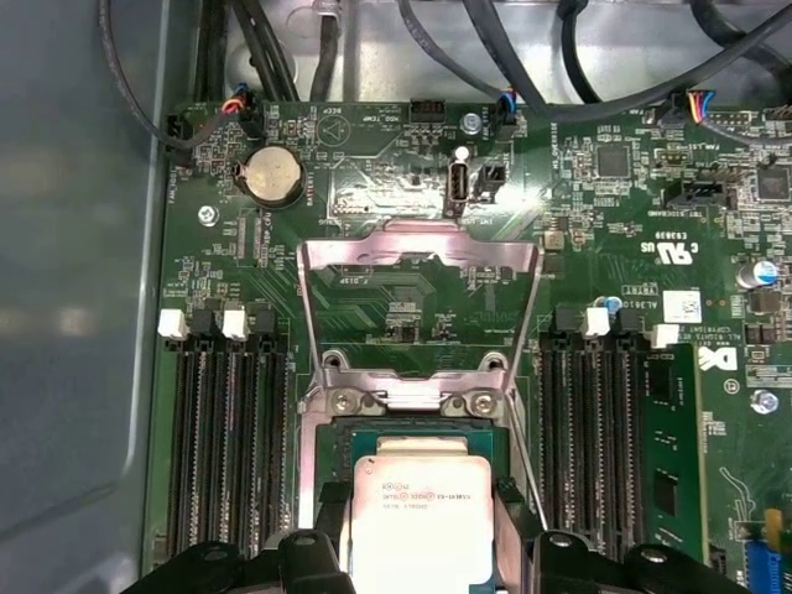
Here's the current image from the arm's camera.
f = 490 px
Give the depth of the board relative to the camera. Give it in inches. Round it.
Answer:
From the lens, the board is about 7 inches away.
